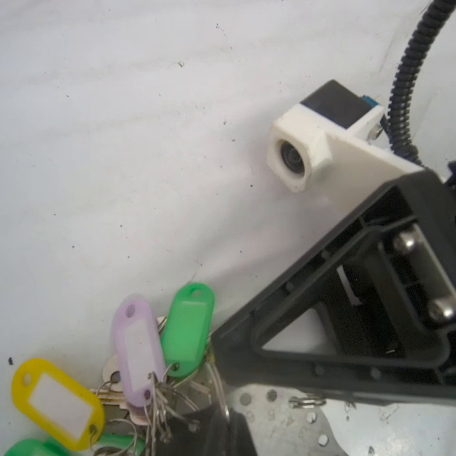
Judging from the image, the lilac tag at pixel (133, 327) is about forty-seven millimetres long.
Judging from the image, the yellow outer tag at pixel (50, 398) is about forty-four millimetres long.
The scene depth at the yellow outer tag at pixel (50, 398) is one hundred twenty-eight millimetres.
The actual distance between the lilac tag at pixel (133, 327) and the green tag at pixel (190, 316) is close to twenty-seven millimetres.
